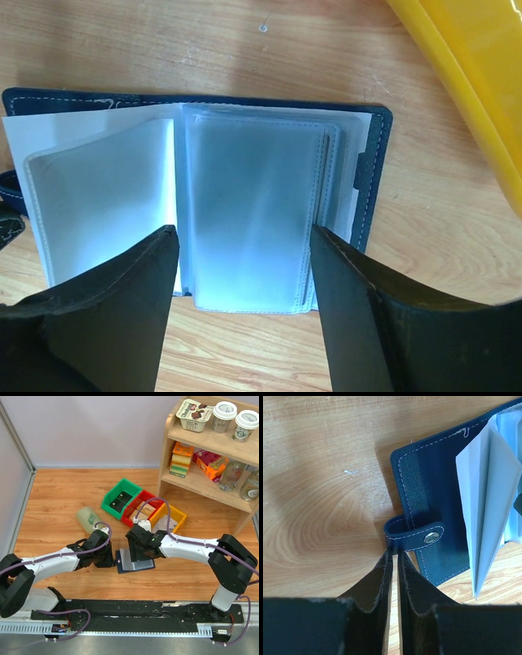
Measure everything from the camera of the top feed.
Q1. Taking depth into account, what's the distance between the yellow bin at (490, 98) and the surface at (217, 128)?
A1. 0.092 m

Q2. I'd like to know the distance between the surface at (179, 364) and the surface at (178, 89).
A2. 0.163 m

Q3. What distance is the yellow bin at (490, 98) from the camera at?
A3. 0.105 m

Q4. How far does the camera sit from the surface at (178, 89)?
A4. 0.144 m

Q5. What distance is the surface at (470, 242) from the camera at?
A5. 0.165 m

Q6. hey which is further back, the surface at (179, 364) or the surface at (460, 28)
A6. the surface at (179, 364)

